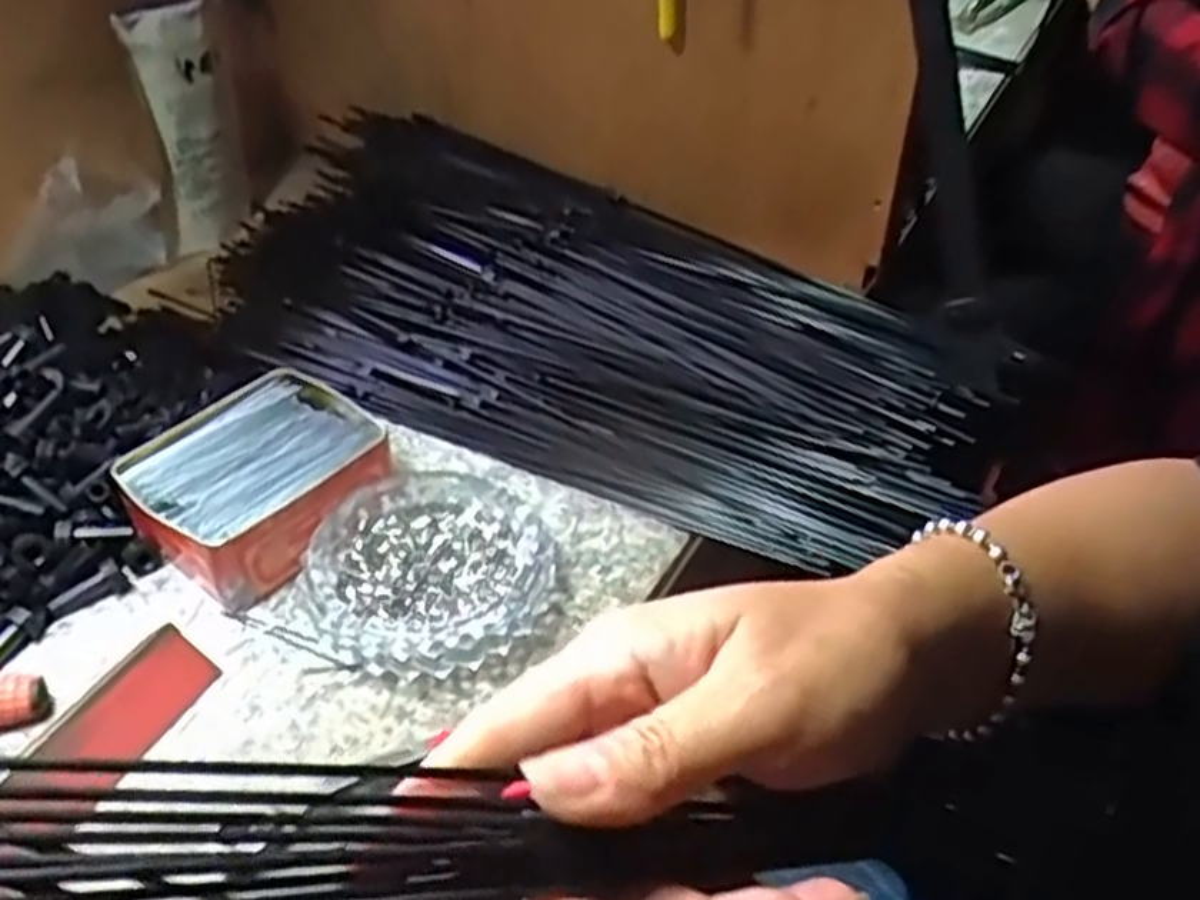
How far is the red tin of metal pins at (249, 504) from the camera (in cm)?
56.4
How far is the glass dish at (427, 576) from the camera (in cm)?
52.4
